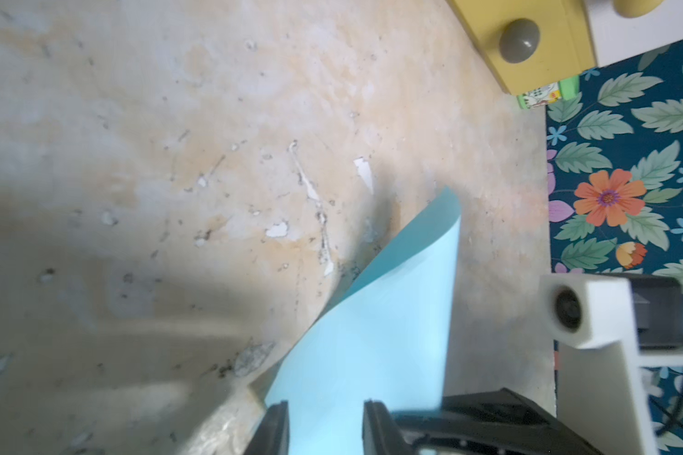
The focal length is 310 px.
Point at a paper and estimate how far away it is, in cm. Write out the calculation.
Location: (371, 351)
Edges: (328, 311), (442, 388)
Apparent size = √((442 − 328)² + (388 − 311)²) = 138 px
Actual size ≈ 6.4 cm
Distance = focal length × actual size / apparent size = 310 × 6.4 / 138 = 14.4 cm
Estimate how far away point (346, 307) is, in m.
0.133
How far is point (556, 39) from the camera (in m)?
0.261
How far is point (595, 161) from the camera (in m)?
0.540
